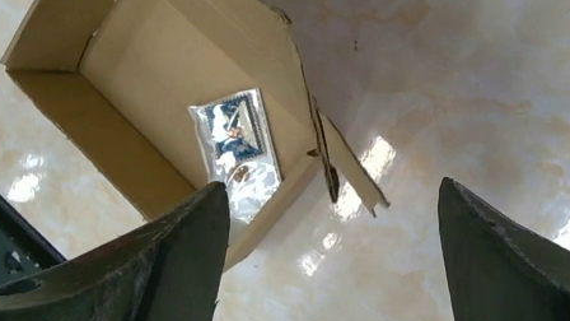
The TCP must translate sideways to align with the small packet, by 7cm left.
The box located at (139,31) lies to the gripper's left.
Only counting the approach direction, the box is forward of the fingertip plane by 18cm.
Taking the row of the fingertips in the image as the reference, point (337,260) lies below it.
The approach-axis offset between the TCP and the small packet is 12cm.
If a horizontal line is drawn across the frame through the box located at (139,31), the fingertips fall below it.
